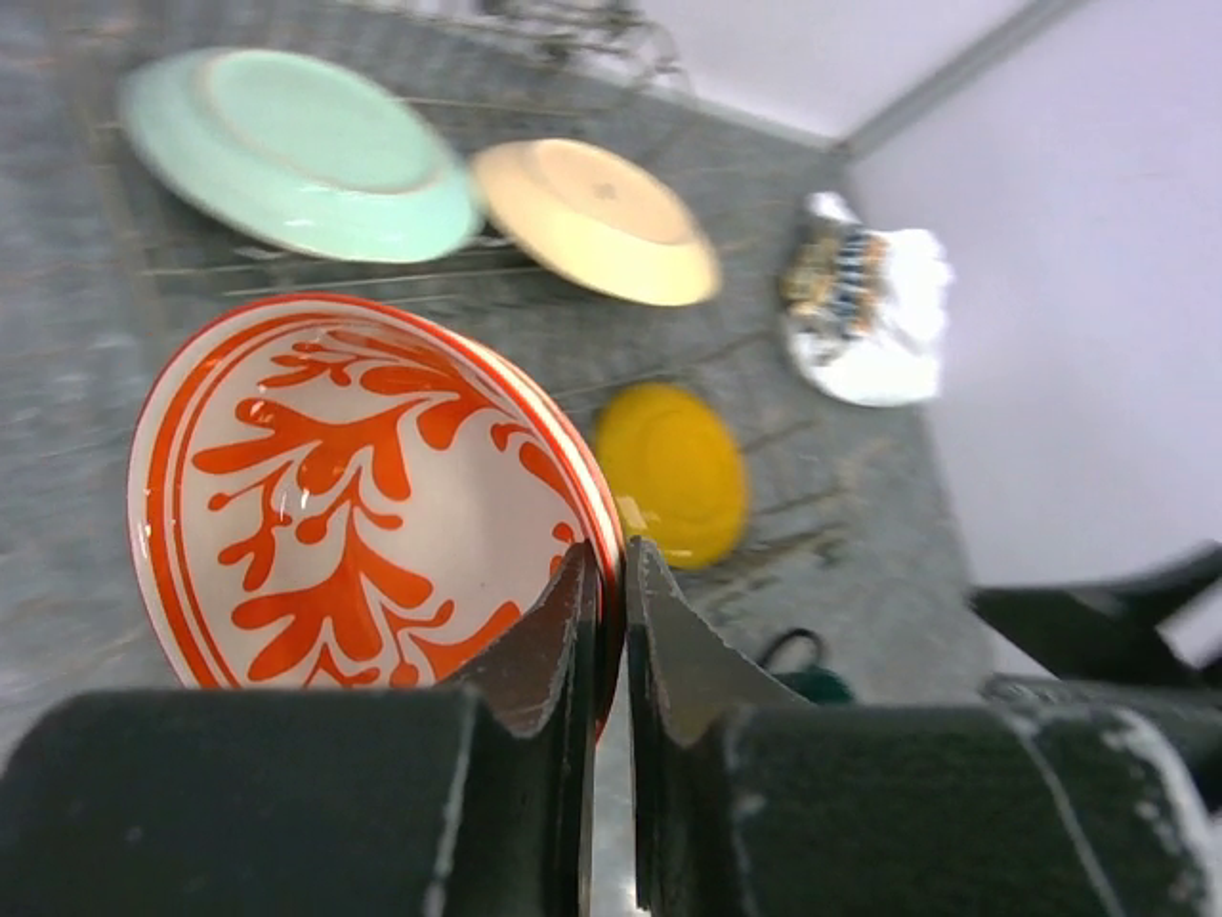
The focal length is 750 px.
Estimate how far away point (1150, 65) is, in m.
0.719
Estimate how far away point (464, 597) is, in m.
0.177
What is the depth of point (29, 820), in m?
0.032
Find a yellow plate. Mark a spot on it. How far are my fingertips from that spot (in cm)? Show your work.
Where the fingertips would meet: pixel (613, 554), depth ≈ 14.9 cm
Yellow plate: pixel (673, 463), depth ≈ 57.0 cm
Forward = object depth − fingertip depth = 57.0 − 14.9 = 42.1 cm
Right of the fingertips ≈ 4.0 cm
Down from the fingertips ≈ -1.7 cm
Straight-line distance = √(forward² + right² + down²) = √(42.1² + 4.0² + (-1.7)²) = 42.3 cm
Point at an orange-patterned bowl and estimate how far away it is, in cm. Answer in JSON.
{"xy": [358, 491], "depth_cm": 17.9}
